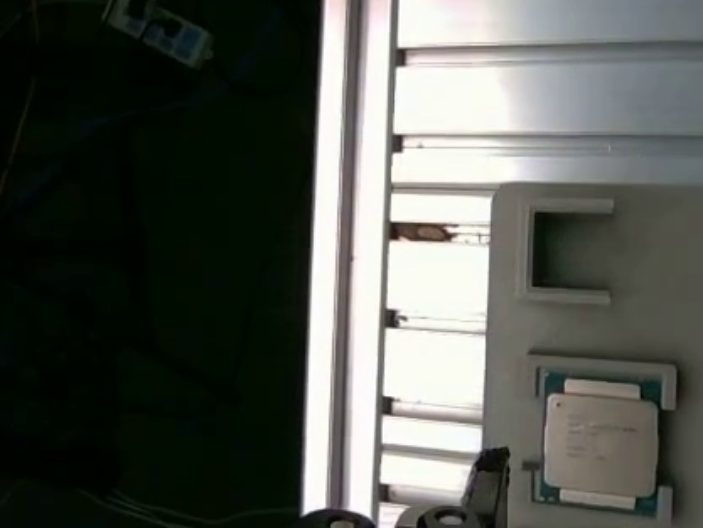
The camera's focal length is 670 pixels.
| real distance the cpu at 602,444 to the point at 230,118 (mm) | 1054 |
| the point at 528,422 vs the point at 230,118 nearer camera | point at 528,422 |
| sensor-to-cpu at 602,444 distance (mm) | 260 |
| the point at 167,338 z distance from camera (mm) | 1259 |
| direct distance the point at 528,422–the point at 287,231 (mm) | 930 |
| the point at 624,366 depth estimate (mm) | 259 |
